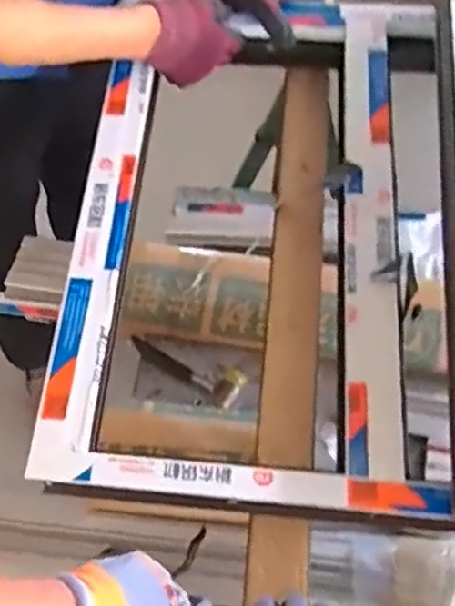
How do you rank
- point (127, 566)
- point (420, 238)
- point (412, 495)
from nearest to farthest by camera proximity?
point (127, 566) < point (412, 495) < point (420, 238)

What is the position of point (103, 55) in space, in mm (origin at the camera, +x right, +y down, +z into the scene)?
(-143, -283, 749)

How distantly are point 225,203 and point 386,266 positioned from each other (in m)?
0.43

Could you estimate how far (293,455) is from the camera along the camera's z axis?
64.7 cm

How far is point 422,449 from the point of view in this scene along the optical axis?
852 mm

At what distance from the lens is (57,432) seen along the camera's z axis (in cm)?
58.7

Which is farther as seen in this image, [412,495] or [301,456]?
[301,456]

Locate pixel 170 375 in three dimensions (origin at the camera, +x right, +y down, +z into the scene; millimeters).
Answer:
(-81, 103, 911)

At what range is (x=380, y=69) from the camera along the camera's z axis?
82.4cm

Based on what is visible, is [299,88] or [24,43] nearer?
[24,43]

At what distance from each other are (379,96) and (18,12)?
42.2 centimetres

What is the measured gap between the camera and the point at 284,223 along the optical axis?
2.546ft

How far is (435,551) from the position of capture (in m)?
0.74

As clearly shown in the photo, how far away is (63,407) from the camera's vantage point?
0.60 m

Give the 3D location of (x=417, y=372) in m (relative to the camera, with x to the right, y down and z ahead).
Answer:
(0.251, 0.092, 0.873)

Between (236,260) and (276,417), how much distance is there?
32.1cm

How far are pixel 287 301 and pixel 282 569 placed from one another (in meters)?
0.28

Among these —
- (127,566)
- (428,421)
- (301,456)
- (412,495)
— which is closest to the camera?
(127,566)

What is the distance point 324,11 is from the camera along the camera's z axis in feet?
2.84

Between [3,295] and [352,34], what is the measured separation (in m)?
0.60

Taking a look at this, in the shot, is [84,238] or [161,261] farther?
[161,261]

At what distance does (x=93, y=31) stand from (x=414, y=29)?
430mm

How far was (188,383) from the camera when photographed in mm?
897
